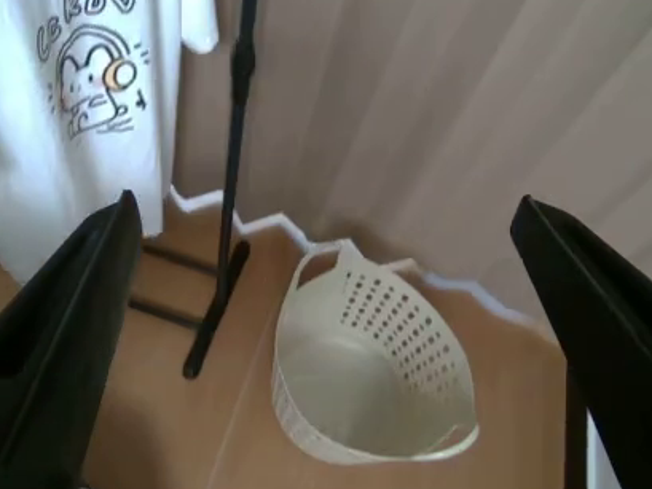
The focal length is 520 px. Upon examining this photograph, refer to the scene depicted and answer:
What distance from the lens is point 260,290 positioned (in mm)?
1314

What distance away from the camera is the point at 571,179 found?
1.008m

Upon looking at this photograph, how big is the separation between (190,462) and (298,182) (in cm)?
67.4

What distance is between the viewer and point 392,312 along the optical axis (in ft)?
3.712

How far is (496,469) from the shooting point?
1.233 m

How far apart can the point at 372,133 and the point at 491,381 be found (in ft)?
2.362

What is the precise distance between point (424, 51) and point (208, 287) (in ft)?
2.445

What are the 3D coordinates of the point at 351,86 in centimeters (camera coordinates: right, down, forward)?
(4.6, -29.5, 96.4)

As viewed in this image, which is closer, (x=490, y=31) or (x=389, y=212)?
(x=490, y=31)

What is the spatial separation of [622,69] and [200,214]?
3.239ft

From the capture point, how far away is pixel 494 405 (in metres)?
1.306

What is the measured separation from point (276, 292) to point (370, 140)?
1.564 ft

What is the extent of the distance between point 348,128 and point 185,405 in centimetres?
70.4

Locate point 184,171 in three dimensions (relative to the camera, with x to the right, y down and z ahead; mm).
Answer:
(-387, -199, 1378)

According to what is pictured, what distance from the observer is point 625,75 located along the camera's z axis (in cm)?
81.3

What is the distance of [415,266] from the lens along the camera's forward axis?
1382 millimetres

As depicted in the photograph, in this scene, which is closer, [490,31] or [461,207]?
[490,31]

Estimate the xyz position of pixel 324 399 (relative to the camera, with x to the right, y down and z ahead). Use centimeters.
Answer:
(-0.5, 35.3, 118.2)

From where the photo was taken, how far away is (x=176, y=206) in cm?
137.5

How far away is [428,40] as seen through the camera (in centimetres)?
84.9
